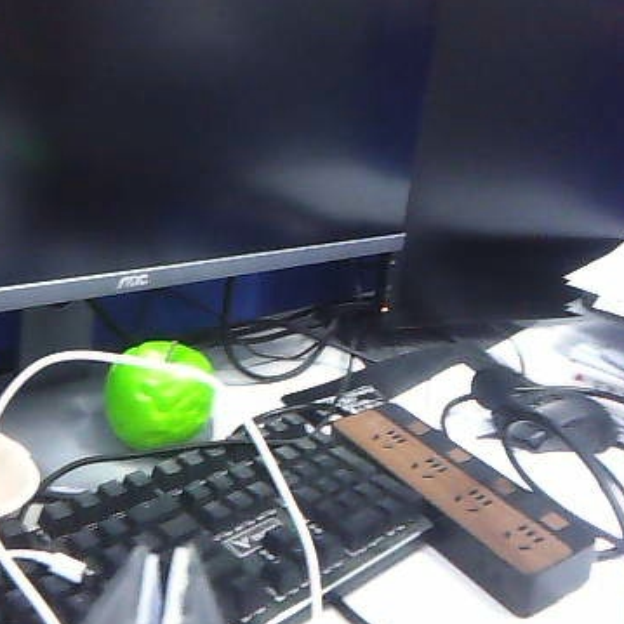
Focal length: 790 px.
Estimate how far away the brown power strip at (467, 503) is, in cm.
55.0
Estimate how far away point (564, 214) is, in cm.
84.4
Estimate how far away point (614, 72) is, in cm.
79.7
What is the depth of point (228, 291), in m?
0.803
